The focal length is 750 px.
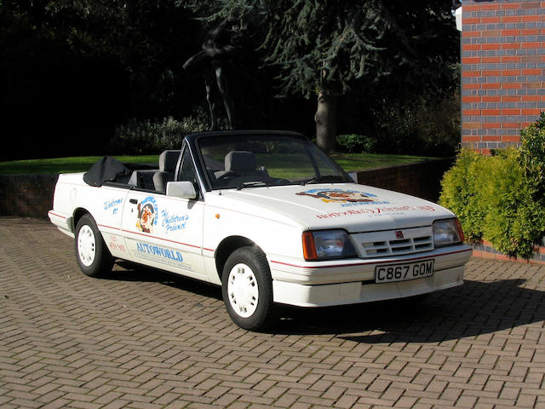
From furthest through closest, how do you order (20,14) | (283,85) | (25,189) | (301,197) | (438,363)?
(20,14)
(283,85)
(25,189)
(301,197)
(438,363)

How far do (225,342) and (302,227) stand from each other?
3.76ft

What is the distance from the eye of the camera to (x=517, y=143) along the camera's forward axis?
36.0 feet

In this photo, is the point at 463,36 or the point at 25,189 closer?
the point at 463,36

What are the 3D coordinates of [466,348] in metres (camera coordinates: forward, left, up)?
(5.75, -1.49, -1.11)

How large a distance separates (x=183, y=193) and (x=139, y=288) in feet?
6.05

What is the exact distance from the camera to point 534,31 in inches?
430

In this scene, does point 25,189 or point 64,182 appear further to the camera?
point 25,189

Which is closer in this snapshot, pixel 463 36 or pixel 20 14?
pixel 463 36

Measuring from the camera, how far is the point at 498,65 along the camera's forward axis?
1105 cm

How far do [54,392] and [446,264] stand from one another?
330 centimetres

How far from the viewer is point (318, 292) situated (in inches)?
227

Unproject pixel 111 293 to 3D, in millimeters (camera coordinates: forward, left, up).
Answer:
(7891, 1697, -936)

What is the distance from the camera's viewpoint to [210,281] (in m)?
6.79

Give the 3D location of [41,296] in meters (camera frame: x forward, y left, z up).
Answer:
(7.80, 2.40, -0.95)

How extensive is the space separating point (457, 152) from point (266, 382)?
7.61m

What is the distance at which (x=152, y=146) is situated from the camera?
84.8 feet

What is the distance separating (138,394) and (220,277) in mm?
1898

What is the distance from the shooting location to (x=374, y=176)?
12758 millimetres

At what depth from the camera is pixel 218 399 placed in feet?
15.6

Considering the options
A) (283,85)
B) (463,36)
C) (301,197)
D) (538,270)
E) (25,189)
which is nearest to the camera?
(301,197)

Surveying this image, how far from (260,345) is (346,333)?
0.77m

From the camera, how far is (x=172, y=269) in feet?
23.7
